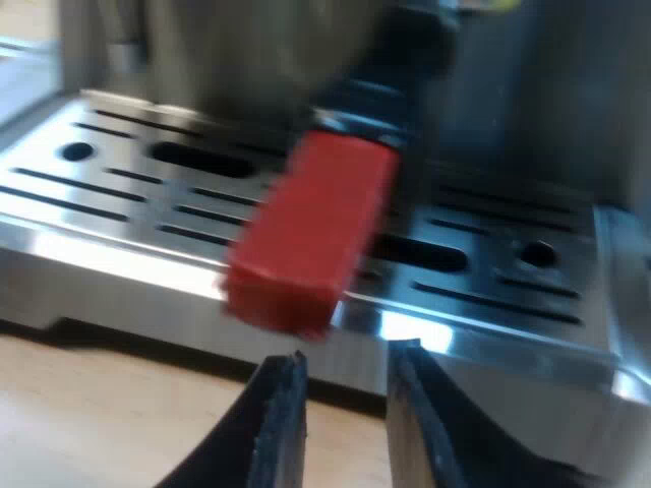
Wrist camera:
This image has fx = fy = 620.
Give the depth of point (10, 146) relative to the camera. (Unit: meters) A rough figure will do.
0.30
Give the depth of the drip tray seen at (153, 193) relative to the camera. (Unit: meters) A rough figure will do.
0.28
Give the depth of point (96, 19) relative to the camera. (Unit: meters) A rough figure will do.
0.32
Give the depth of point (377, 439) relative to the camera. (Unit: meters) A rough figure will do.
0.26
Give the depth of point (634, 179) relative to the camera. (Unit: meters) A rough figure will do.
0.30
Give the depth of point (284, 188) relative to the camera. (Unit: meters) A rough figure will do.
0.14
